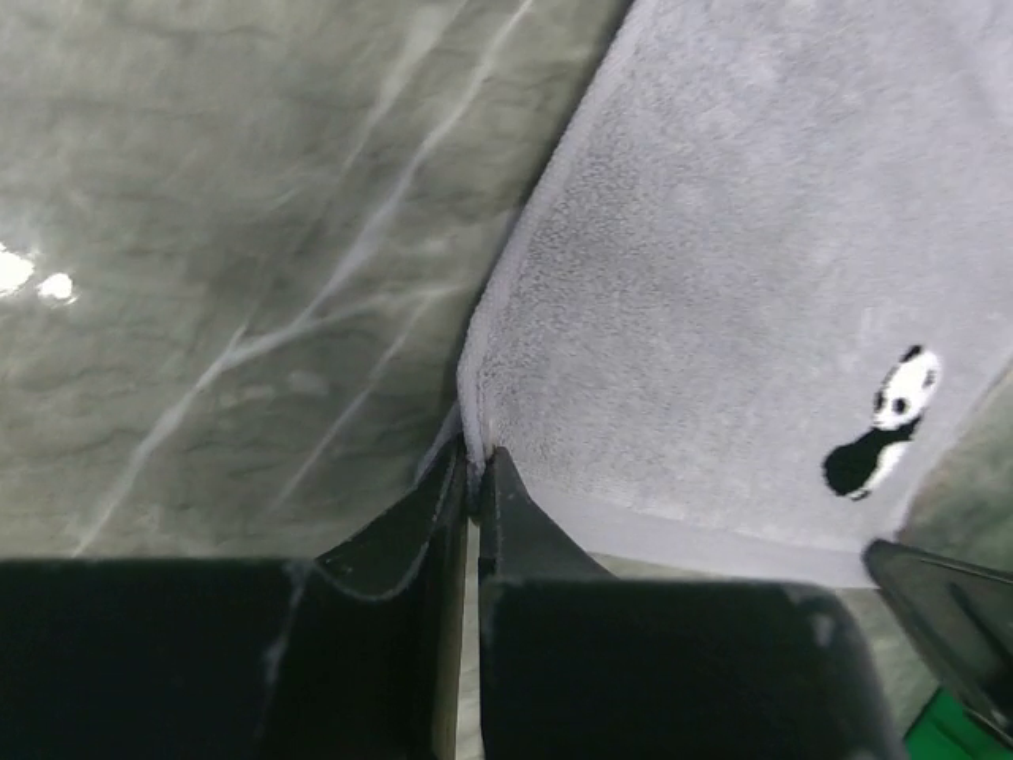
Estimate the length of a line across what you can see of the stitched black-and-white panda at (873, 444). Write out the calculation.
Physical size ≈ 6.9 cm
Edges: (837, 494), (938, 358)
Size in pixels = sqrt((938 - 837)^2 + (494 - 358)^2) = 169 px
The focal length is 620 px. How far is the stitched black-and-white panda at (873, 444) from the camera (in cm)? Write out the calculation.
Depth = focal length * physical size / size in pixels = 620 * 6.9 / 169 = 25.3 cm
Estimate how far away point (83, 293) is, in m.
0.106
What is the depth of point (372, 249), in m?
0.127
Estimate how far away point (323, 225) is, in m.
0.120
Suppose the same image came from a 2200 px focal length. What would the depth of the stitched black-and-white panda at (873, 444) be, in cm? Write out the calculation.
Depth = focal length * physical size / size in pixels = 2200 * 6.9 / 169 = 89.8 cm
